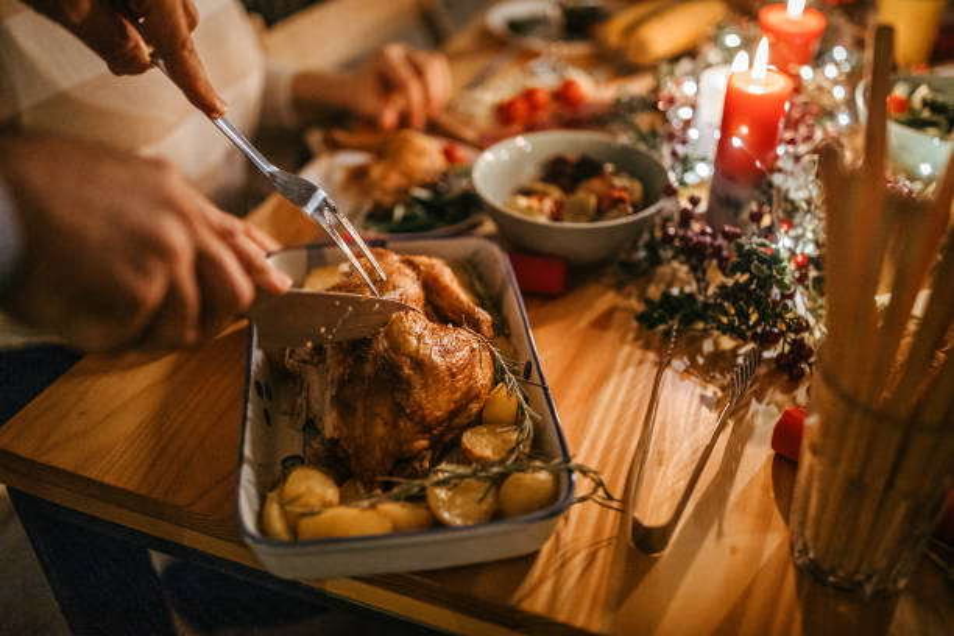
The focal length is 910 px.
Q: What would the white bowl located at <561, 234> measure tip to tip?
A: 19.0cm
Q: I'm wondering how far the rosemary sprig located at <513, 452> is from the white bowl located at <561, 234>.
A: 27.4cm
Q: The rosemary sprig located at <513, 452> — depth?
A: 62.5cm
